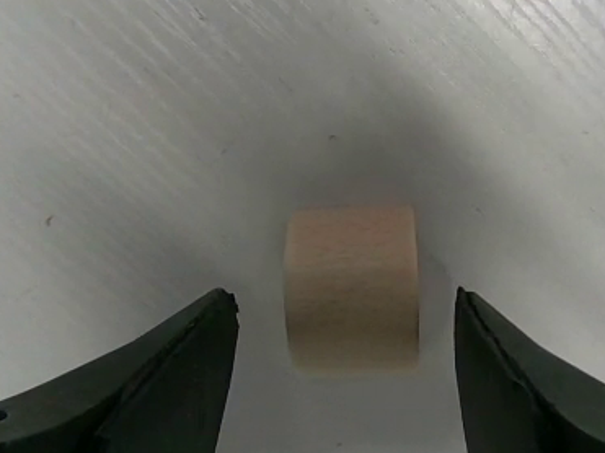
width of the tan block in centimetres? Roughly is fine.
3 cm.
Tell me how far into the scene the tan block sits, measured from the camera. (in centimetres) Roughly is fine.
13 cm.
